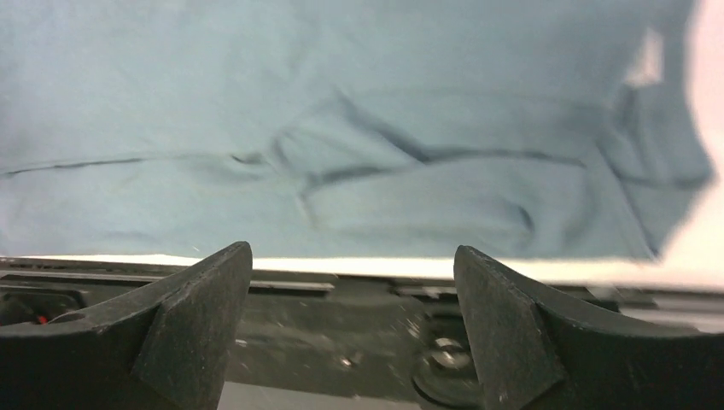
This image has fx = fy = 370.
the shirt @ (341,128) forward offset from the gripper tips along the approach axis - 124mm
